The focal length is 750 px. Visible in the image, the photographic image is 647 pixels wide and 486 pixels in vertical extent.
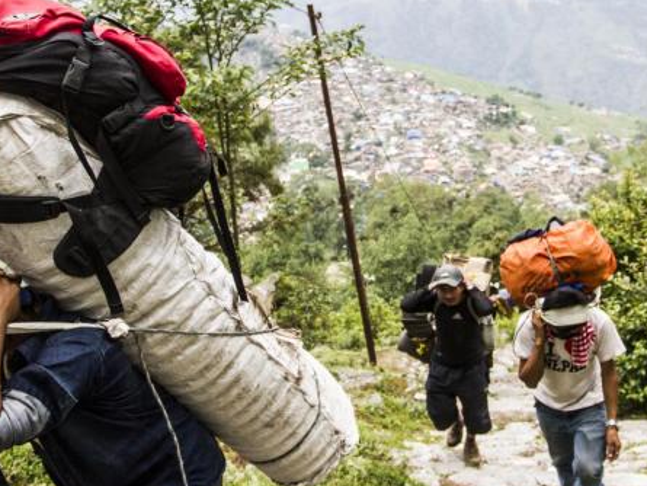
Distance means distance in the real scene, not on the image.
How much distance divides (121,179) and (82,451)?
84 cm

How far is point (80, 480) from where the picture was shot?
91.0 inches

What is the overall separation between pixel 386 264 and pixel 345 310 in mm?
18278

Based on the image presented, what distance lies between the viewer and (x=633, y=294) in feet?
32.6

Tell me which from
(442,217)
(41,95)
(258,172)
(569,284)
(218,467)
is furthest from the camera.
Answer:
(442,217)

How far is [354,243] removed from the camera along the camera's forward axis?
15.0 m

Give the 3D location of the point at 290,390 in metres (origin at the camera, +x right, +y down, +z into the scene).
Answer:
(-0.11, 0.49, 2.45)

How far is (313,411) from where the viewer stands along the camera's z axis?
2.54 m

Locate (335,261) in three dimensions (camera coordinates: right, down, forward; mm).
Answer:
(811, 1278, 52293)

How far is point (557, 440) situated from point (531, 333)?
2.48 ft

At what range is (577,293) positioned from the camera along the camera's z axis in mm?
4174

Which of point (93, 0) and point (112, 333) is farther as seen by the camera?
point (93, 0)

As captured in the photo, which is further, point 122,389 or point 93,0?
point 93,0

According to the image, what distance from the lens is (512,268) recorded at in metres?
4.32

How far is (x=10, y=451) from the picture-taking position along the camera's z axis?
4.98 meters

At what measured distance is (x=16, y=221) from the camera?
6.44ft

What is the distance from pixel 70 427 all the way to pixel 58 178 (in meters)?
0.76

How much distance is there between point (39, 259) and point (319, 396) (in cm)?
106

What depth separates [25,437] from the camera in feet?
6.27

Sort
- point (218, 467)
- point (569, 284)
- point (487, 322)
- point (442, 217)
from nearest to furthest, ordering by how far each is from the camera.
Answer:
point (218, 467) → point (569, 284) → point (487, 322) → point (442, 217)

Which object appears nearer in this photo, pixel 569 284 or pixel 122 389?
pixel 122 389

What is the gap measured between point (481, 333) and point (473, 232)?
164 feet

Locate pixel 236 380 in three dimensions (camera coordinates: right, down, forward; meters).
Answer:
(-0.27, 0.43, 2.31)
